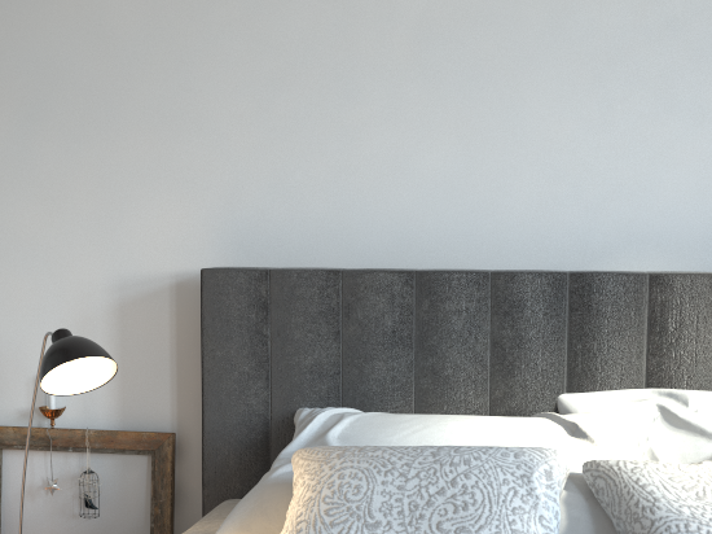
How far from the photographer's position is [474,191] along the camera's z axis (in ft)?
8.90

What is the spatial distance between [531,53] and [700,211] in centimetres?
53

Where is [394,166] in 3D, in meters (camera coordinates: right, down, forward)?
(0.09, -0.24, 2.74)

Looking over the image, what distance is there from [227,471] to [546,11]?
129 centimetres

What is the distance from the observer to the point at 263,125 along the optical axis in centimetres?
279

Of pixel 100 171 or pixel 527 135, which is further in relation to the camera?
pixel 100 171

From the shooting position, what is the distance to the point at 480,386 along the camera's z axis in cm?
256

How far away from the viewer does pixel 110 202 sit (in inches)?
113

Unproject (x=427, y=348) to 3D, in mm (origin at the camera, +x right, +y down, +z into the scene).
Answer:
(161, 183, 2581)

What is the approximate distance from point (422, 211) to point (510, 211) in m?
0.21

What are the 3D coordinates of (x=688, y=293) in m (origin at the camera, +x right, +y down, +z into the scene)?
(0.71, 0.06, 2.48)

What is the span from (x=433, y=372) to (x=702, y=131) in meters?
0.81

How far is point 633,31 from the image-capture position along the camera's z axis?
2.64m

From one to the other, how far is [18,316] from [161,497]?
59 centimetres

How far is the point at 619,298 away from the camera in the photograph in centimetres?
250

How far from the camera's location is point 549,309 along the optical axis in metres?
2.53

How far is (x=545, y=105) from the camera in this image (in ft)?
8.79

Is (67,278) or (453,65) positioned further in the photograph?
(67,278)

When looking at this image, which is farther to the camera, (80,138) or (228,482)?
(80,138)

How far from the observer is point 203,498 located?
2685 millimetres

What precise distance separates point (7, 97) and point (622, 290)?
1584mm
